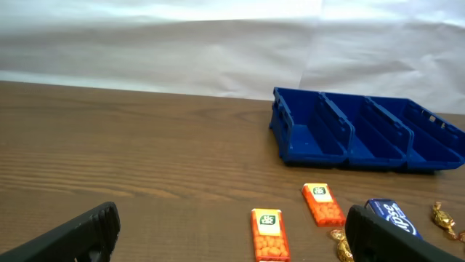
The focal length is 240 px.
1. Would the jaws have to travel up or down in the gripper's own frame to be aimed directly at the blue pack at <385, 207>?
Down.
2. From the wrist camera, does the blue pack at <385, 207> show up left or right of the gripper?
Right.
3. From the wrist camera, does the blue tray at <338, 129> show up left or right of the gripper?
Right.
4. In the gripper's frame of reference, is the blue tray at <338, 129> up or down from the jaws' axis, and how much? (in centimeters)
10.0 cm down.
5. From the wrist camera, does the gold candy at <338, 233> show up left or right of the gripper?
Right.
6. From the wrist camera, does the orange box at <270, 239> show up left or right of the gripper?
Right.
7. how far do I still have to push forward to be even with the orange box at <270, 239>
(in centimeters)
11.7 cm.
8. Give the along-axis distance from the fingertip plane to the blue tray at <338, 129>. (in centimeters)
29.5 cm.
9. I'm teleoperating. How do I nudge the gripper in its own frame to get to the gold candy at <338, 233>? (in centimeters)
12.8 cm right, 16.7 cm down, 14.1 cm forward.
